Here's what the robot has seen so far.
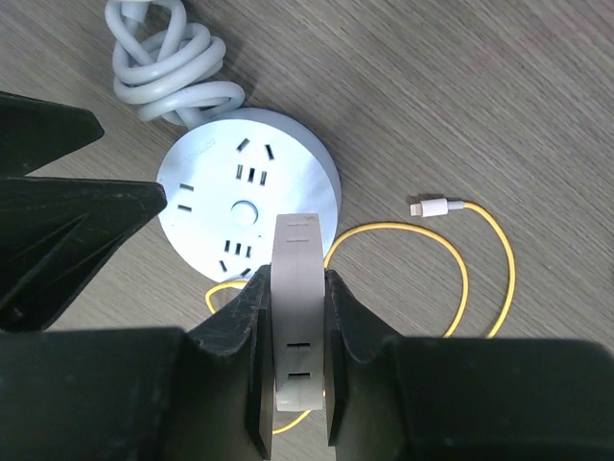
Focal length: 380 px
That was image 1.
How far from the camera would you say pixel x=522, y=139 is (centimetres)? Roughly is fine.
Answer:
19 centimetres
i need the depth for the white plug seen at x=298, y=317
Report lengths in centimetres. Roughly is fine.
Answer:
11 centimetres
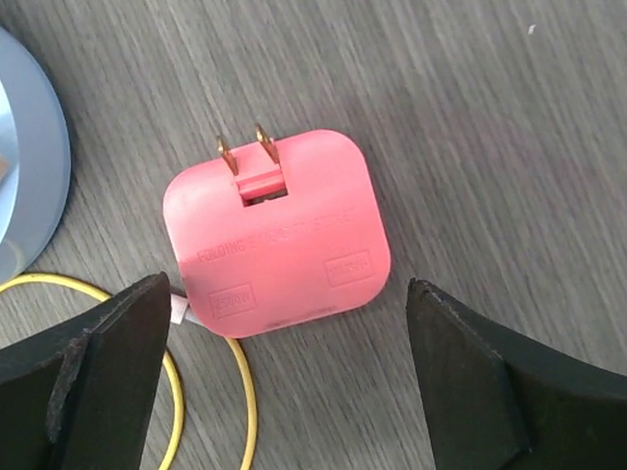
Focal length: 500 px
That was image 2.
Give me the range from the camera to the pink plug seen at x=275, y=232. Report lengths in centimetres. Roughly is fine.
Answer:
15 centimetres
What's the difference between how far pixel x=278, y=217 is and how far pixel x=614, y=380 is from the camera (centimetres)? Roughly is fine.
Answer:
7 centimetres
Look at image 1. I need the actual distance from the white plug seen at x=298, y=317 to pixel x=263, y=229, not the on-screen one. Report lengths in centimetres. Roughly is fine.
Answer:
10 centimetres
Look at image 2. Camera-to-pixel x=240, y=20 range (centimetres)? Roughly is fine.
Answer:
16 centimetres
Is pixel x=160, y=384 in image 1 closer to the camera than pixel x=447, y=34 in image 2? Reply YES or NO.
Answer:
YES
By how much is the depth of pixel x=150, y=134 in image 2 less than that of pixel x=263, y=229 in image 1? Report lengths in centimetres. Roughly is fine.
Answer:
4 centimetres
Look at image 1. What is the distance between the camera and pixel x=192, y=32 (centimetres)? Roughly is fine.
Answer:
18 centimetres
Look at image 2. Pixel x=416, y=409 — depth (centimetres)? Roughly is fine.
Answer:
17 centimetres
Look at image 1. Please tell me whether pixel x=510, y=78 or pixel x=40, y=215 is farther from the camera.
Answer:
pixel x=510, y=78
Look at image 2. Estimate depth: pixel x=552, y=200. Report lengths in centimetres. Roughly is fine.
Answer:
17 centimetres
